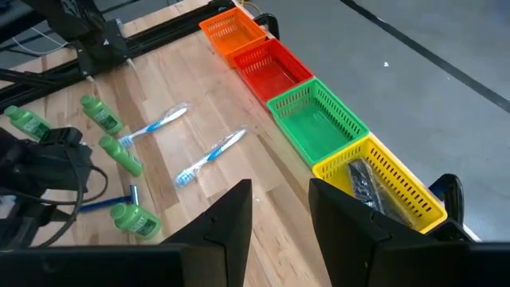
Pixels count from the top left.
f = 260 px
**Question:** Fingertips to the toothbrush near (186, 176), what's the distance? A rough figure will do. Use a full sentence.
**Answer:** Measured at the fingertips, my distance to the toothbrush near (186, 176) is 38 centimeters.

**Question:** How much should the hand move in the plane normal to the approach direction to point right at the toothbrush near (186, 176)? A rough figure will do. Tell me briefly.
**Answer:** Shift 14 centimeters left and 16 centimeters down.

